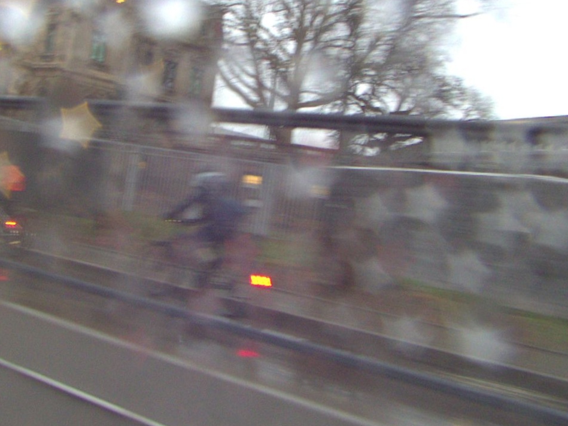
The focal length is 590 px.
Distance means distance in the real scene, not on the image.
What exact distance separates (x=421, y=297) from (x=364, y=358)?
130 centimetres

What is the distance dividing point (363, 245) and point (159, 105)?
49116 mm

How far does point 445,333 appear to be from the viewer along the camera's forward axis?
28.7 ft

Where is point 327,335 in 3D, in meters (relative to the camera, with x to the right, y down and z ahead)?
(0.54, 1.51, 7.61)

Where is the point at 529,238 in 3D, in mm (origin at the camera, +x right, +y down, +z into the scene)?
(3837, 393, 9881)

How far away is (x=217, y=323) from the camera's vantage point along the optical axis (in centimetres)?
678

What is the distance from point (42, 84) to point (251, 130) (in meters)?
31.9

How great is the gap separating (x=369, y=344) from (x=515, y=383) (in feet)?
5.31

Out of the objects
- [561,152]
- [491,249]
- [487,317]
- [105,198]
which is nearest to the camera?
[487,317]

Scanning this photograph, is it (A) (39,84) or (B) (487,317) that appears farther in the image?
(A) (39,84)

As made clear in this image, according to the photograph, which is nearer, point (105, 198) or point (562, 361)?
point (562, 361)

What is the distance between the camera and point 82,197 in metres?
13.8

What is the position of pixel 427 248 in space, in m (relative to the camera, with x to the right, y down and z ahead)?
(2.63, 0.64, 11.42)

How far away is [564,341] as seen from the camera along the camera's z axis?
8.63m

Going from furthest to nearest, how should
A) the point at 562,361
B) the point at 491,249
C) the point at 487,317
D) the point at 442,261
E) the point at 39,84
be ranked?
1. the point at 39,84
2. the point at 442,261
3. the point at 491,249
4. the point at 487,317
5. the point at 562,361

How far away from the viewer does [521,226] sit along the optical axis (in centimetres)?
990

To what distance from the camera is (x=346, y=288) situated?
32.1ft

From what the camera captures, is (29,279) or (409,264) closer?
(29,279)

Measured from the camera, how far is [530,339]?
857 centimetres

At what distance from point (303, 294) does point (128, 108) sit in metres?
24.5

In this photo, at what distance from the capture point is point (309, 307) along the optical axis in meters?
8.62

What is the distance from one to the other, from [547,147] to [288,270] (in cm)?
3104

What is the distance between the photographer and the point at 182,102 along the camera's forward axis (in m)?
57.4
